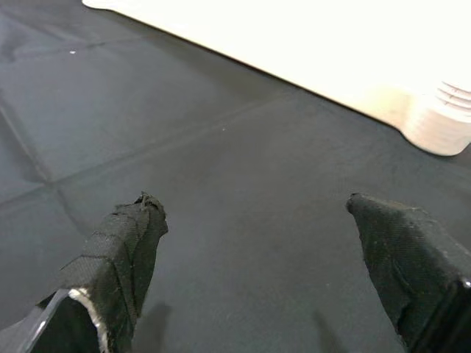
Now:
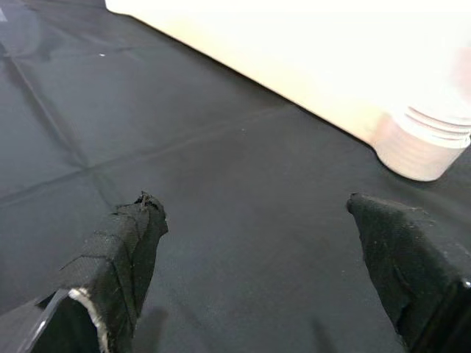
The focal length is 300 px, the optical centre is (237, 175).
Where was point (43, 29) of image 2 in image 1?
[6, 25]
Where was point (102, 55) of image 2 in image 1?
[73, 52]
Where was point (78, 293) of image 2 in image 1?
on the gripper
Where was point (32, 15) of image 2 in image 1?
out of view
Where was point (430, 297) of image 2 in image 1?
on the gripper
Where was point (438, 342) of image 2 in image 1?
on the gripper
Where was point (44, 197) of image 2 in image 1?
[2, 219]
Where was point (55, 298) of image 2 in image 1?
on the gripper
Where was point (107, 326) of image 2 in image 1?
on the gripper
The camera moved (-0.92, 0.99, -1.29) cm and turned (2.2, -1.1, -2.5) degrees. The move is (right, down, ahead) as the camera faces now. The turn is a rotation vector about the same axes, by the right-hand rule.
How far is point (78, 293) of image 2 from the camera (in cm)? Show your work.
In image 1: it moves with the camera, so can't triangulate
Depth: about 5.7 cm
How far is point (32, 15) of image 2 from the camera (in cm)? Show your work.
In image 1: out of view, so can't triangulate
Depth: about 37.1 cm
